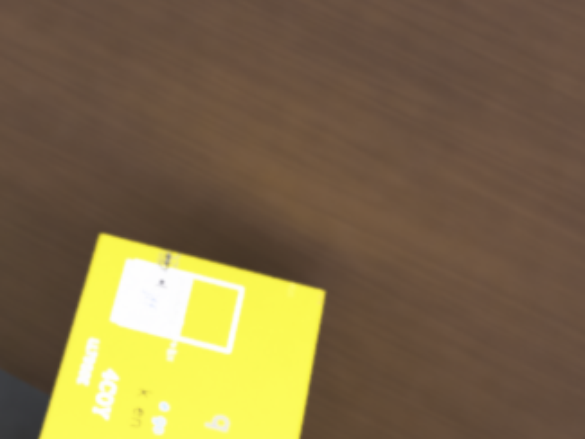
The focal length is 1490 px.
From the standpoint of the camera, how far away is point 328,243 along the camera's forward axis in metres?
0.419

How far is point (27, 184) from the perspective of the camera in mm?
461

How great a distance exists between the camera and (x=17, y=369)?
1.828ft

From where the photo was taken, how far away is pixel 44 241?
482mm

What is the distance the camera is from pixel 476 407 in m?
0.447
